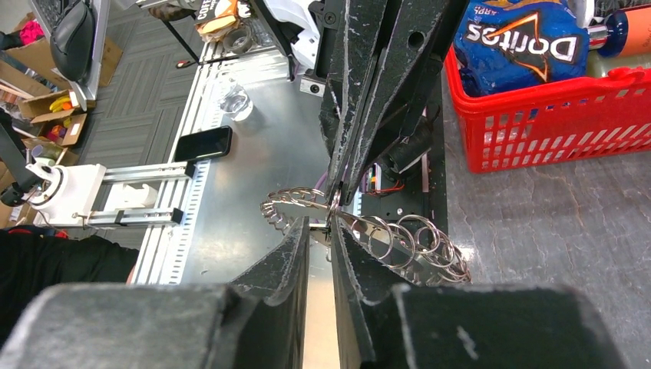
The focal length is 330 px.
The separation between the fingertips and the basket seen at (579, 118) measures 15.3 inches.
